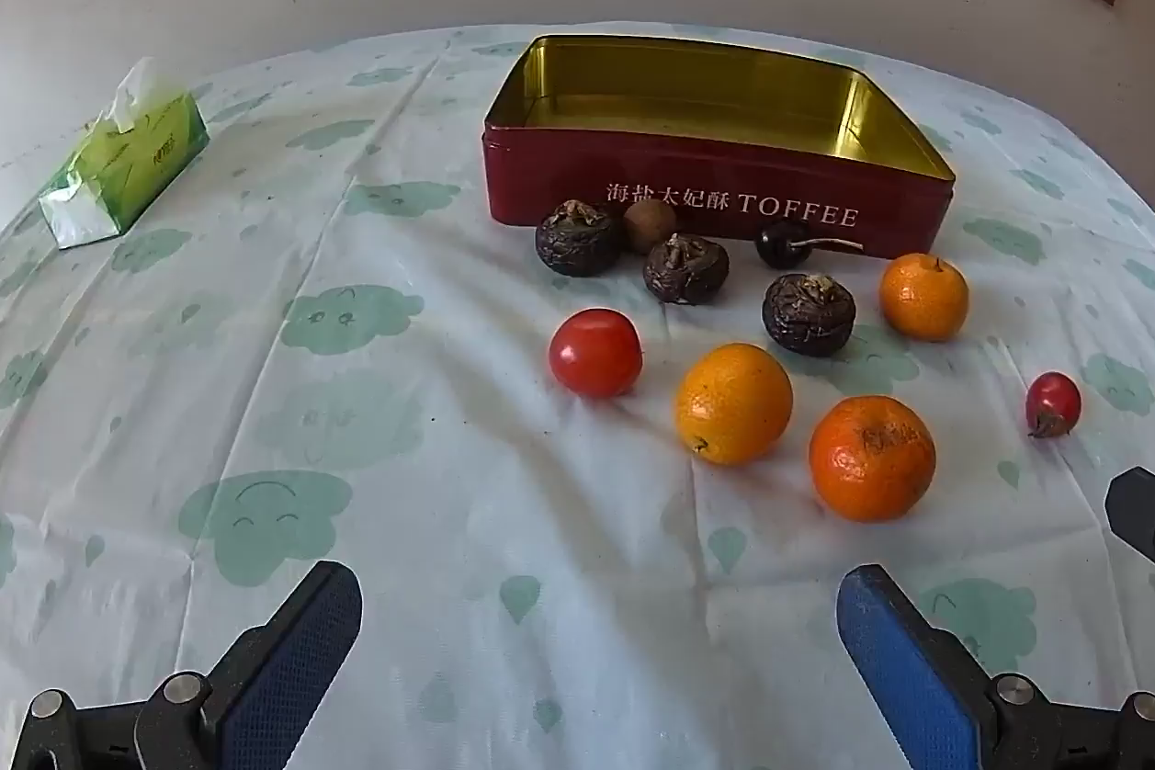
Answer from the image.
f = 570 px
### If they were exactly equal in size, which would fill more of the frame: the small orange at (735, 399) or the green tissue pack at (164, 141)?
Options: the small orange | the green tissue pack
the small orange

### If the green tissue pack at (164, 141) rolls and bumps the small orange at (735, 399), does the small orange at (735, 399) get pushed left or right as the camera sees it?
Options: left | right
right

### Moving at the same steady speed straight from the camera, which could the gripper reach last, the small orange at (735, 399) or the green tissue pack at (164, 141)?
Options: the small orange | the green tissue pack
the green tissue pack

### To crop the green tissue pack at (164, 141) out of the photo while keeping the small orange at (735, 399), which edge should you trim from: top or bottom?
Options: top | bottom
top

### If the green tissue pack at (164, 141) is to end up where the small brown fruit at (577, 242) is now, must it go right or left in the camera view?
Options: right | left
right

